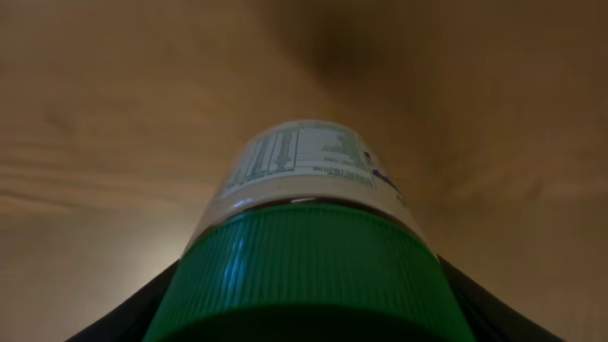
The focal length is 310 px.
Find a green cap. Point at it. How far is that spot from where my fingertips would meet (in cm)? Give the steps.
Where the fingertips would meet: pixel (300, 282), depth ≈ 9.5 cm
Green cap: pixel (313, 269), depth ≈ 5.2 cm
Forward = object depth − fingertip depth = 5.2 − 9.5 = -4.3 cm
Right of the fingertips ≈ 0.2 cm
Down from the fingertips ≈ -1.8 cm
Straight-line distance = √(forward² + right² + down²) = √((-4.3)² + 0.2² + (-1.8)²) = 4.7 cm
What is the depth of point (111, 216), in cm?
27.3
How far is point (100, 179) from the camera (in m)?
0.269
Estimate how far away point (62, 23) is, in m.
0.255
